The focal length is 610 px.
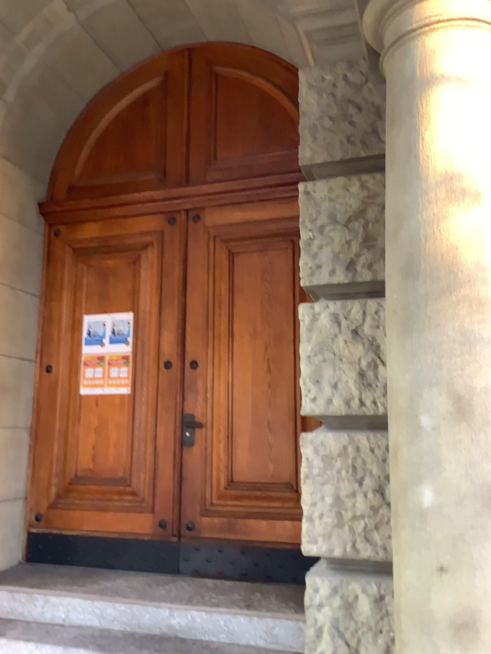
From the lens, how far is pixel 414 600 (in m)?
1.55

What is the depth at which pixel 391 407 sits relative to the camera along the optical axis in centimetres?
170

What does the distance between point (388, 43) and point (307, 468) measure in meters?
1.50

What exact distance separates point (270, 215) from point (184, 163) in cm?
83

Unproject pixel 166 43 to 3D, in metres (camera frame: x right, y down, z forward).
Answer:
(-0.62, -2.23, 4.78)

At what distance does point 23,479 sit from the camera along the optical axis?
14.8ft

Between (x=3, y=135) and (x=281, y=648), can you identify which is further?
(x=3, y=135)

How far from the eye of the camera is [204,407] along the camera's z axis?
4228mm

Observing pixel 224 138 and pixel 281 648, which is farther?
pixel 224 138

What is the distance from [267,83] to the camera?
4505 millimetres

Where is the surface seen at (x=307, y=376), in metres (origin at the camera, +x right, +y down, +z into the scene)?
(0.24, 0.19, 2.39)

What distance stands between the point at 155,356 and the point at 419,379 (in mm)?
3000

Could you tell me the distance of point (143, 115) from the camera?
4848 mm

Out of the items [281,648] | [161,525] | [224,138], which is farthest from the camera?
[224,138]

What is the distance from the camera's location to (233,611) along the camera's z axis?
3.32 metres

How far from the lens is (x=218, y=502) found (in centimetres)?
409

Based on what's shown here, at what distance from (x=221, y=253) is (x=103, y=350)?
1.14 metres

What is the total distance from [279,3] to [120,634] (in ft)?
10.6

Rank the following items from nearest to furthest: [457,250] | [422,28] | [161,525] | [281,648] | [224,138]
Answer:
[457,250] < [422,28] < [281,648] < [161,525] < [224,138]

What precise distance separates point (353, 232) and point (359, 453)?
0.85 m

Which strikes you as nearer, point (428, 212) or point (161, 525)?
point (428, 212)

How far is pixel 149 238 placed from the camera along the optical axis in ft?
15.1

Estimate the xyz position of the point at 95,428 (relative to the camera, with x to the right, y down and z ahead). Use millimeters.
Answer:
(-1099, 738, 4449)
